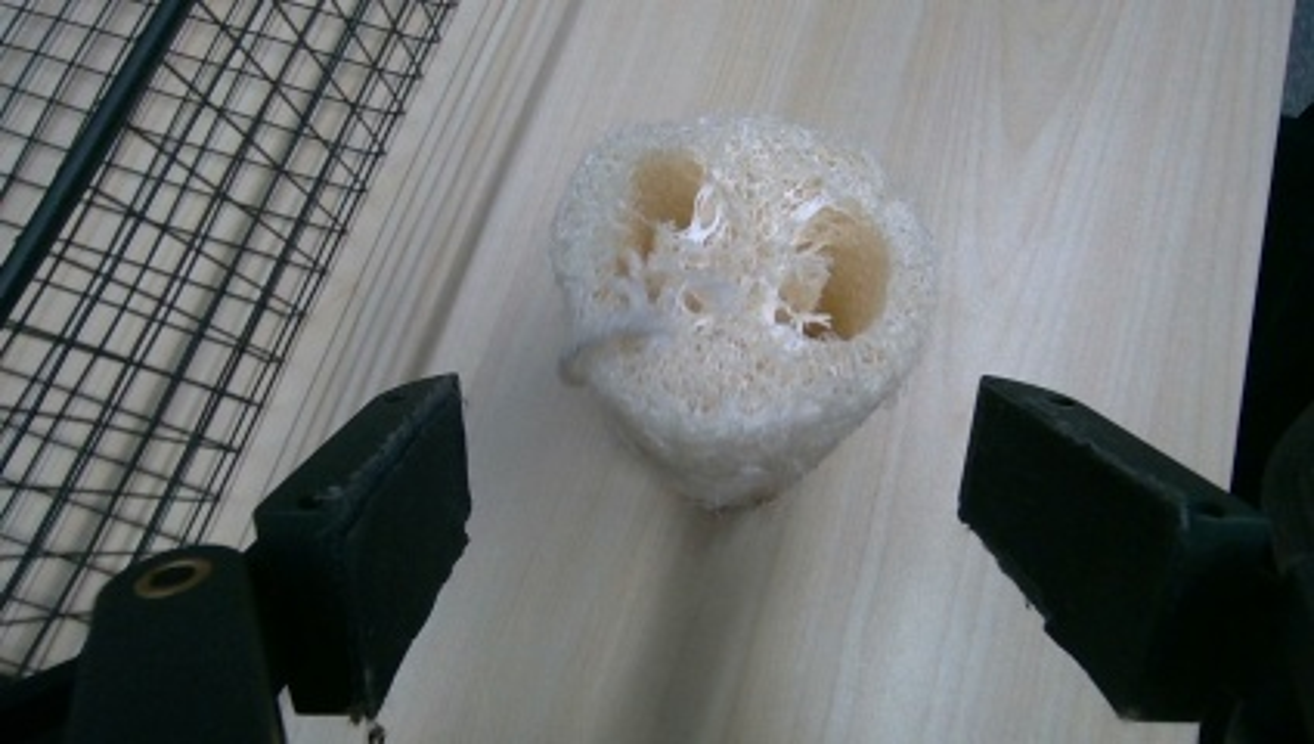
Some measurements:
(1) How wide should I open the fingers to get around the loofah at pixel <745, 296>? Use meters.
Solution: 0.060
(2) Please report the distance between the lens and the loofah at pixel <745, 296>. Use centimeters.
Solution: 10.1
